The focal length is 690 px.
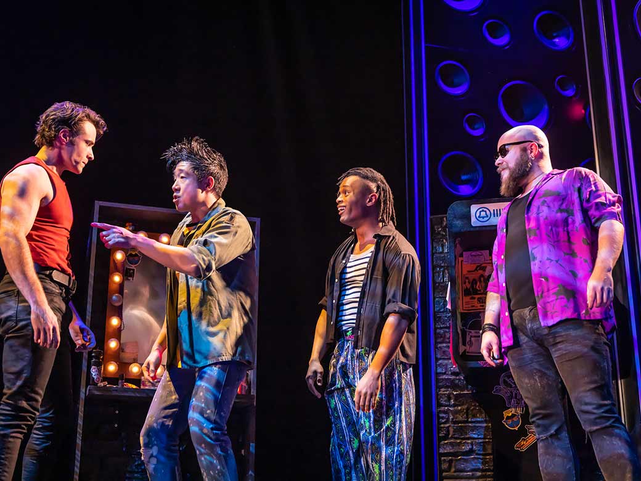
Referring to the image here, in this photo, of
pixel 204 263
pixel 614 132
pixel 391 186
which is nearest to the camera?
pixel 204 263

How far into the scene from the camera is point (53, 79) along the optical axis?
387 cm

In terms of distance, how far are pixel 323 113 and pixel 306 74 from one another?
0.28 meters

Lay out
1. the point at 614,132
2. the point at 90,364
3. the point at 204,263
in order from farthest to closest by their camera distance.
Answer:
the point at 90,364 → the point at 614,132 → the point at 204,263

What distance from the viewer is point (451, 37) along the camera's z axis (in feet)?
12.1

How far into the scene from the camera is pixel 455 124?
3548 millimetres

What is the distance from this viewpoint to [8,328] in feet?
8.27

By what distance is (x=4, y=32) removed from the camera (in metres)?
3.82

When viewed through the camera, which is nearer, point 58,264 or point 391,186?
point 58,264

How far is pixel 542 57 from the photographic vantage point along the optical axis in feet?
11.7

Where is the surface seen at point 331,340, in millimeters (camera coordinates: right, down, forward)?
(46, 410, 2840)

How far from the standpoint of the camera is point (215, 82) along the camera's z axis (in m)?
4.32

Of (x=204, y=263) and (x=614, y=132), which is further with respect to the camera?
(x=614, y=132)

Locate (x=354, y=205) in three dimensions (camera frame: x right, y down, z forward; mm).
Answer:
(145, -151, 3007)

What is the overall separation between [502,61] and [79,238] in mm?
2481

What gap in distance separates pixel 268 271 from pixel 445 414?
1558 mm

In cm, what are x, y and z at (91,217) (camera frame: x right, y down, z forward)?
(-129, -13, 387)

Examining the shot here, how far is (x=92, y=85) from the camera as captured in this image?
13.0ft

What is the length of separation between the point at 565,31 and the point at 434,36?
0.67 m

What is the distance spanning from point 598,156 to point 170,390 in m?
2.09

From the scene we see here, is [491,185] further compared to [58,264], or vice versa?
[491,185]

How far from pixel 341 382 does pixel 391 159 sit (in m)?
2.27

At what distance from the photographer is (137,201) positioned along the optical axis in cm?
405
